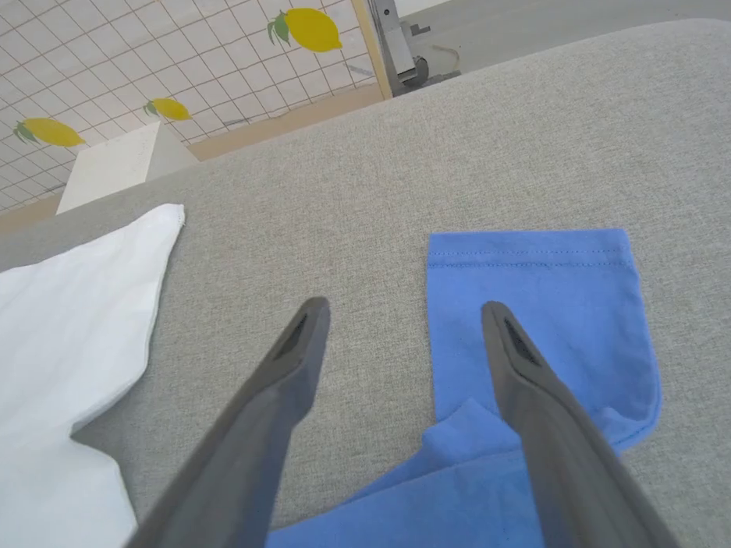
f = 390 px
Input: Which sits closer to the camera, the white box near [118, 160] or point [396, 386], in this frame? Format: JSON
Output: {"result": "point [396, 386]"}
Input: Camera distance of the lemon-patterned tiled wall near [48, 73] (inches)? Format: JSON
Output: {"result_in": 28.5}
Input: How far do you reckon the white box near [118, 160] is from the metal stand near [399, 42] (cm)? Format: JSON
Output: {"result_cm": 64.0}
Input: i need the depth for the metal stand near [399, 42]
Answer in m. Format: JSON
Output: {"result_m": 0.823}
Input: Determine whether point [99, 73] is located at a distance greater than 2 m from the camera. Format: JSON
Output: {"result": false}
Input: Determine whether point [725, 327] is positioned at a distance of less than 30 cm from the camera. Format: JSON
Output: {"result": true}
